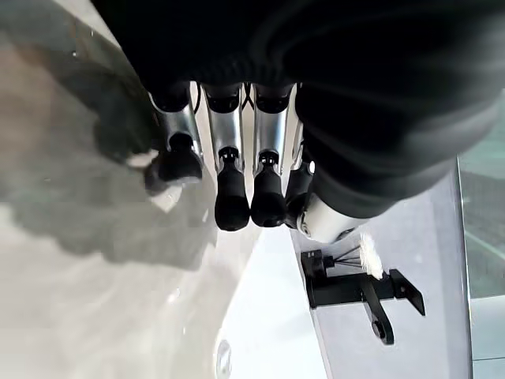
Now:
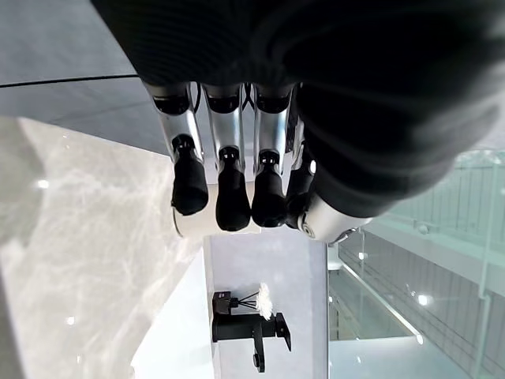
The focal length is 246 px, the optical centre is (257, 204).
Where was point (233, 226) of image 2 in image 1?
on the gripper
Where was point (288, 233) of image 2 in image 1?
hidden
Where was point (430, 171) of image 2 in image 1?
on the gripper
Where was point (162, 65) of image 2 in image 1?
on the gripper
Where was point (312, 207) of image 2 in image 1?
on the gripper
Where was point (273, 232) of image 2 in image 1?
hidden
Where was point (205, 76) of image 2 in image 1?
on the gripper
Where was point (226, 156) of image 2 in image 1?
on the gripper
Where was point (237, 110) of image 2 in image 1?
on the gripper
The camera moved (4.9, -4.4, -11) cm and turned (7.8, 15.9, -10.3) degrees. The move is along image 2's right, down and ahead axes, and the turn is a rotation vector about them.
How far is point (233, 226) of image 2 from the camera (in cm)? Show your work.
In image 1: it moves with the camera, so can't triangulate
Estimated depth ≈ 12.8 cm
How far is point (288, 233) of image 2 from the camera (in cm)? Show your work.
In image 1: hidden, so can't triangulate
Estimated depth ≈ 69.6 cm
